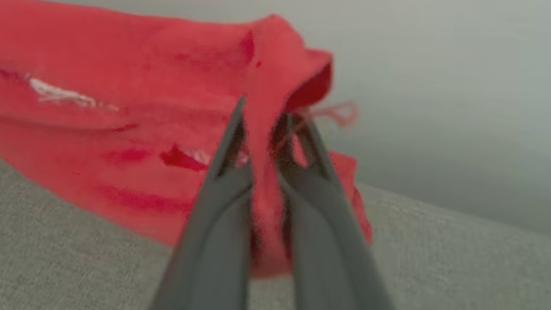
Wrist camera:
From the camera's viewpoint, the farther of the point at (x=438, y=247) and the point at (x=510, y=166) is the point at (x=510, y=166).
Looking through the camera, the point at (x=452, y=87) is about 35.0 cm away.
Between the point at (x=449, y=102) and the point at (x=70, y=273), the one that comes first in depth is the point at (x=70, y=273).
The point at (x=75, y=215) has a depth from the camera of 23.9 cm.
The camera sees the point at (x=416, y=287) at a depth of 24.4 cm.
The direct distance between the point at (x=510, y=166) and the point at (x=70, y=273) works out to 34.6 cm.
